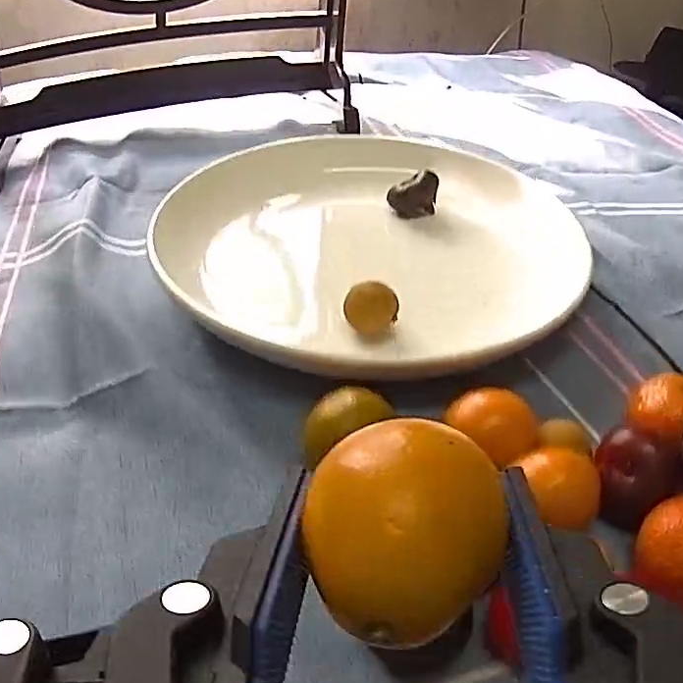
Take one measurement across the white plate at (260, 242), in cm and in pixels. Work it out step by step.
True size ≈ 24.3 cm
Edges: (149, 249), (591, 265)
Size in pixels = √((591 - 149)² + (265 - 249)²) = 442 px
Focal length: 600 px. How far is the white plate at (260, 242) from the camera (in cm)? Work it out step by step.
Depth = focal length × true size / size in pixels = 600 × 24.3 / 442 = 33.0 cm
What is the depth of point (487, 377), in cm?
29.4
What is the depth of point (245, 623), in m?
0.069
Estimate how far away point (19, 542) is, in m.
0.191
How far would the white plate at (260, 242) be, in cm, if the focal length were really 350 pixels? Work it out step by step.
Depth = focal length × true size / size in pixels = 350 × 24.3 / 442 = 19.2 cm
